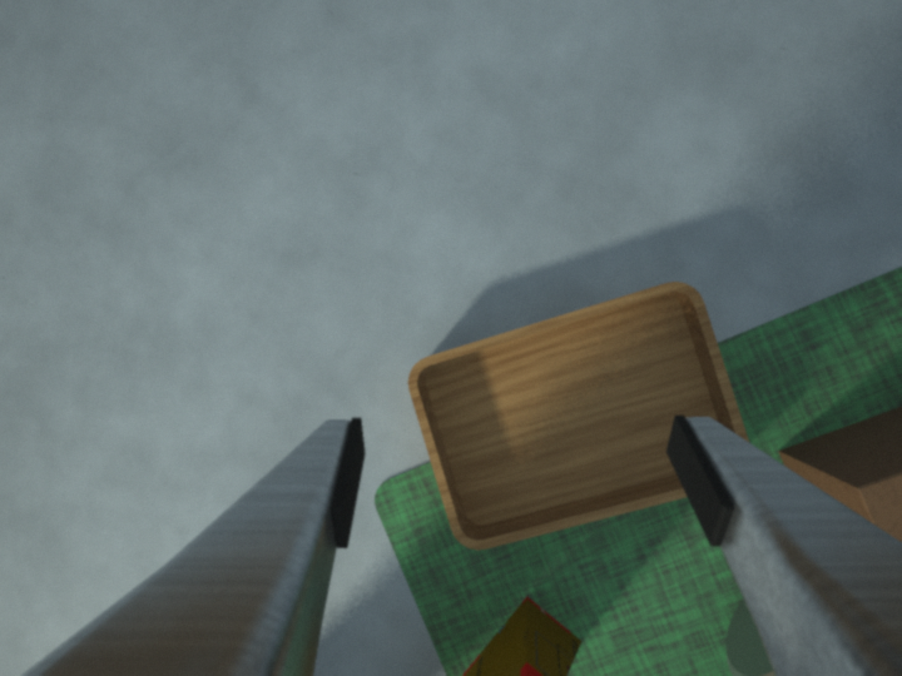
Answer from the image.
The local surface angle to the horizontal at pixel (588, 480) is 0 deg.
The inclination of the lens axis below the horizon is 82 deg.
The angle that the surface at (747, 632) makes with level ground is 90 deg.
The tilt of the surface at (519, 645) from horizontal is 90 deg.
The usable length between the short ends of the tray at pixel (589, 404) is 14.8 centimetres.
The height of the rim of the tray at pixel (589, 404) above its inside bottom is 2.4 centimetres.
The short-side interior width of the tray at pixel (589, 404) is 9.7 centimetres.
